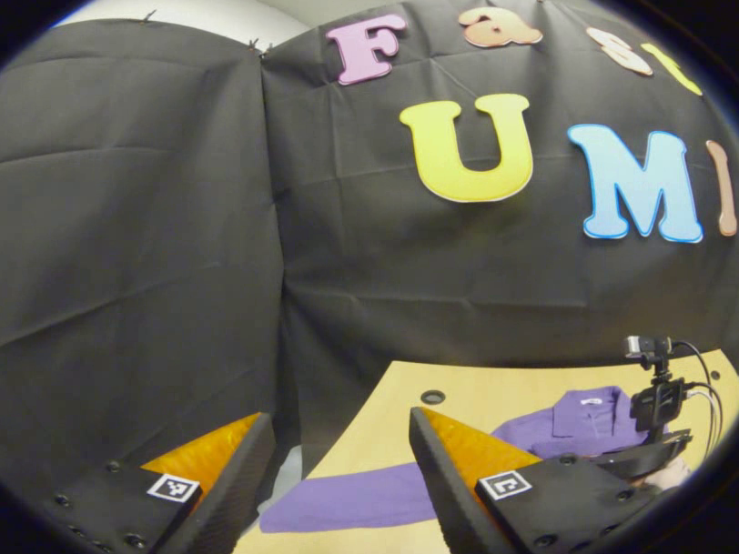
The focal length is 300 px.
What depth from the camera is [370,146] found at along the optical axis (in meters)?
0.38

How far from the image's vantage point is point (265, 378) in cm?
46.0

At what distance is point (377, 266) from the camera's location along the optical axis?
1.345 feet

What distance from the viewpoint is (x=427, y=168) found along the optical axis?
0.34 metres

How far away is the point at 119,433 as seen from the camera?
0.21 m

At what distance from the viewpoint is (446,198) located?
35.0 centimetres

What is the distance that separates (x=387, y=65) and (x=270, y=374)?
0.61 metres

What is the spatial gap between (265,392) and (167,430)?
0.674ft

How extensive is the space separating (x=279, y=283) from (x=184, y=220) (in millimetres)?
212

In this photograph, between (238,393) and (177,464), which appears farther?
(238,393)

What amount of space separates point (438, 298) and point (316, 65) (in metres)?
0.48

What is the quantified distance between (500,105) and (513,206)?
0.15 metres

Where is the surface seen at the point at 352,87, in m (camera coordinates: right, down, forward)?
(-0.017, -0.333, 0.361)

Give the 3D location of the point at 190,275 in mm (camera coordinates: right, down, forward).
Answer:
(-239, -4, 338)

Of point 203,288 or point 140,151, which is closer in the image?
point 140,151

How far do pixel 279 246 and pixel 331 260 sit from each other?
0.11 metres

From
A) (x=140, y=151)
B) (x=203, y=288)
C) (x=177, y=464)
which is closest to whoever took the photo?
(x=177, y=464)

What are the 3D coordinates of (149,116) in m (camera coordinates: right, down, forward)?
(-0.278, -0.245, 0.241)

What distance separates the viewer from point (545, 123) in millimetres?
262

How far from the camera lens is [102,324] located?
21.8cm

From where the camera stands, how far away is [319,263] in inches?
17.62

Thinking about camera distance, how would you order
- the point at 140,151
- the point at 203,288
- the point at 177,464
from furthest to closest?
the point at 203,288, the point at 140,151, the point at 177,464

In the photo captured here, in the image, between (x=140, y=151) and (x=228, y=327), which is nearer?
(x=140, y=151)
